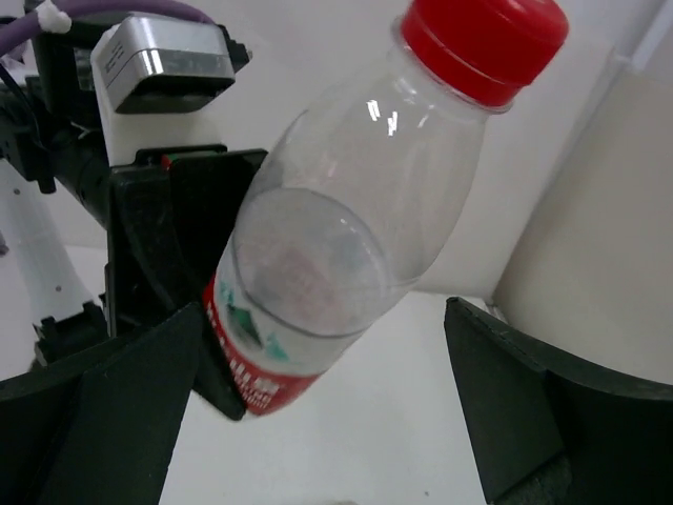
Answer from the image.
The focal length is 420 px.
**Need to know the nearer one: the surface at (350, 458) or the surface at (73, 288).**
The surface at (73, 288)

**So how far away from us is the surface at (36, 402) in this picture (centimeters)?**
6.8 cm

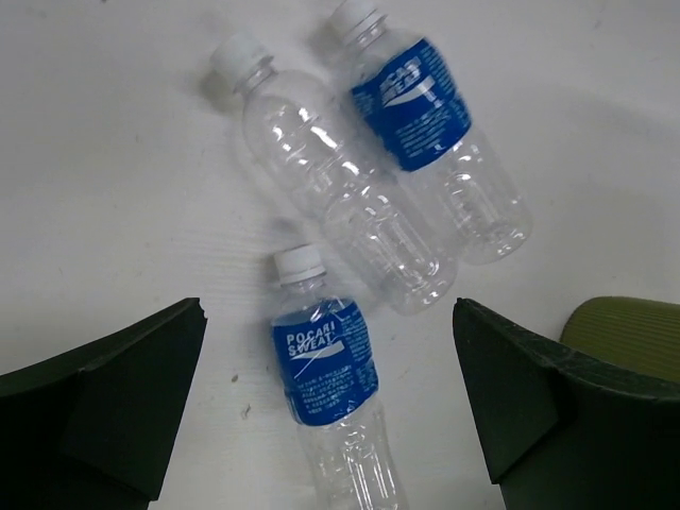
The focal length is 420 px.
**Need to know the nearer one: the surface at (498, 356) or the surface at (550, 452).**
The surface at (550, 452)

**So how far away from us is the surface at (218, 359) in this picture (centimeters)?**
28.8 cm

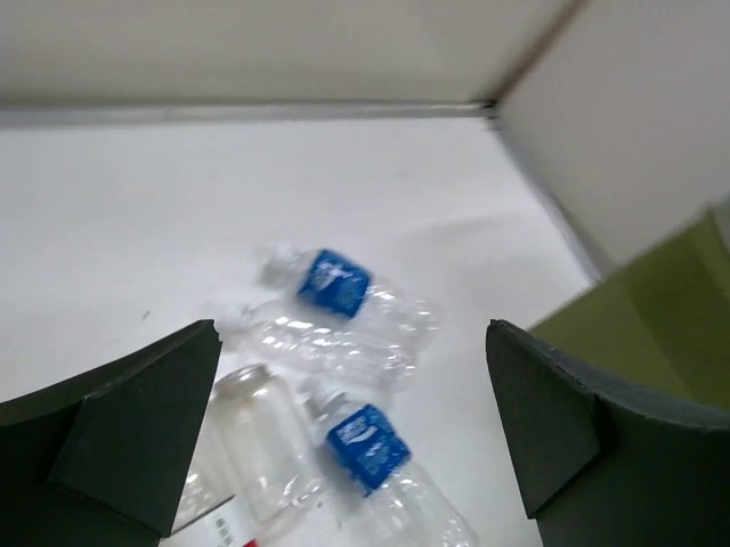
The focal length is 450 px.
**Need to know the nearer one: the surface at (10, 192) or the surface at (510, 114).**
The surface at (10, 192)

**So how far away from us is the surface at (699, 261) in this picture (centimeters)?**
38.5 cm

